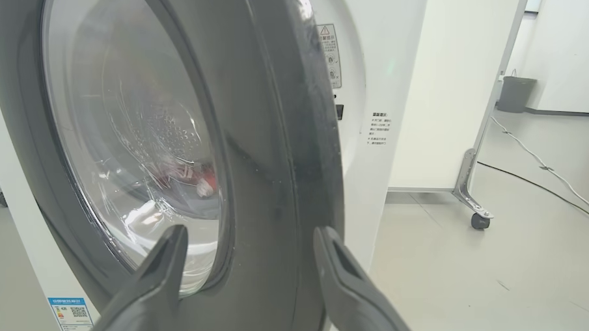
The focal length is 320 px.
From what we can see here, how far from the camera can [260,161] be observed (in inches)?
4.77

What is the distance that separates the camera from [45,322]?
59.2 cm

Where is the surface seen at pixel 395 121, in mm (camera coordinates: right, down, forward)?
(138, -58, 474)

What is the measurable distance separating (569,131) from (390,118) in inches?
118.71

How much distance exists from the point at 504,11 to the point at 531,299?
812 mm

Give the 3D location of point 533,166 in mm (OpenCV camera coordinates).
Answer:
(1274, 13, 1844)

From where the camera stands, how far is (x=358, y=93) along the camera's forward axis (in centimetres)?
45.9

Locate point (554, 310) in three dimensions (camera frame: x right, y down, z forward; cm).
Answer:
(63.8, 35.4, 79.5)

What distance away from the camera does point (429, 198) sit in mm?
1365

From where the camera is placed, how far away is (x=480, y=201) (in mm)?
1381

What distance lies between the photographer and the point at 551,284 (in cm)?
89.3

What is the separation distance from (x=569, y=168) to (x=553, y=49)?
1702 millimetres

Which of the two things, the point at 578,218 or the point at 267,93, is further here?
the point at 578,218

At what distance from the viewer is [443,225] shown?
3.811ft

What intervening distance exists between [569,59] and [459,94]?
9.084 ft

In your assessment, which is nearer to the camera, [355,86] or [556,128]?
[355,86]

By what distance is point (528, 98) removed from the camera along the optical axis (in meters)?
3.191

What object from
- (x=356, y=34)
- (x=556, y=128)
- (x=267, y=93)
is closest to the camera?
(x=267, y=93)

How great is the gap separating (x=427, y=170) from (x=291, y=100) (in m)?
1.222

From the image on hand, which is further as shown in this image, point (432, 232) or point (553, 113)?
point (553, 113)

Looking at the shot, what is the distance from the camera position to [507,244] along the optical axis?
107.8 cm

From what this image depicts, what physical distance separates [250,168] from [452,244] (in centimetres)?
108.9

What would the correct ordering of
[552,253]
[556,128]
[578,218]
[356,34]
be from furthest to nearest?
[556,128] > [578,218] > [552,253] > [356,34]
